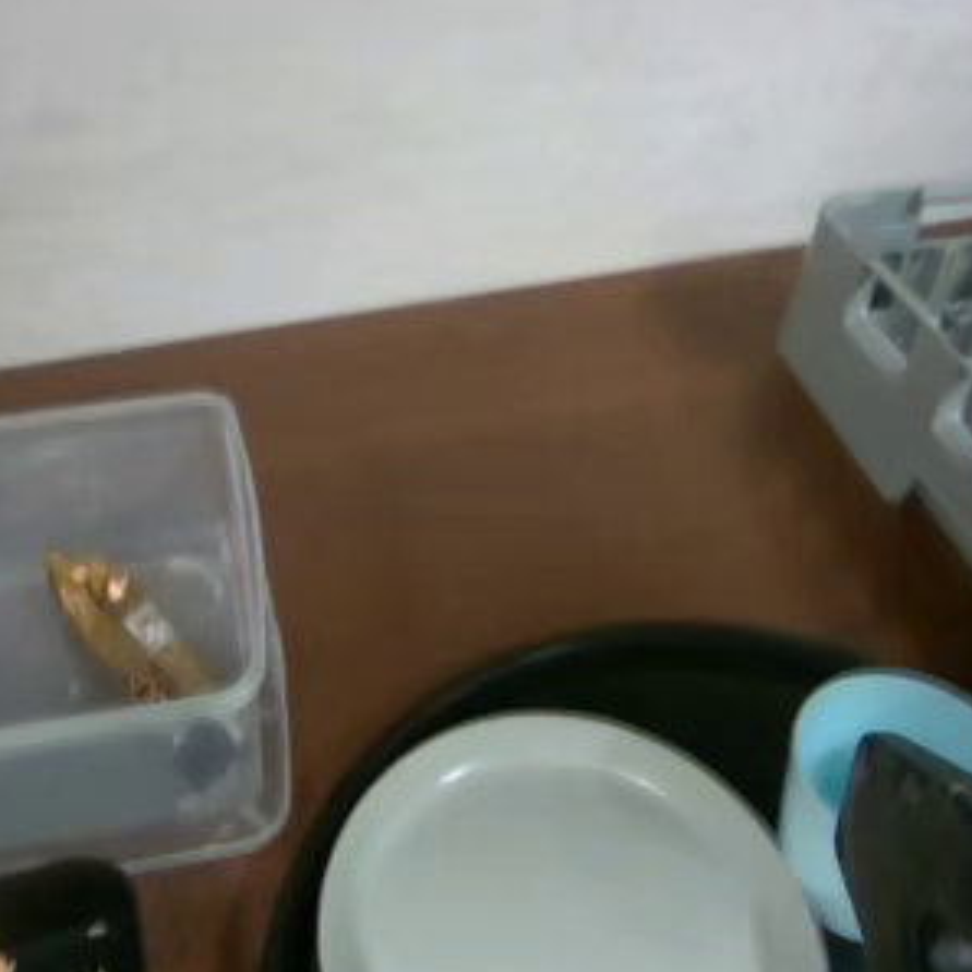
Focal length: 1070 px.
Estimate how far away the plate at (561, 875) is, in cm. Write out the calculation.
True size ≈ 17.9 cm
Opposite edges: (332, 860), (780, 860)
Size in pixels = 780 - 332 = 448 px
Depth = focal length × true size / size in pixels = 1070 × 17.9 / 448 = 42.8 cm
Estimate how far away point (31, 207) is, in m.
0.667
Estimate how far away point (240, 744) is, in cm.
42.1
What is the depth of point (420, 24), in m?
0.642
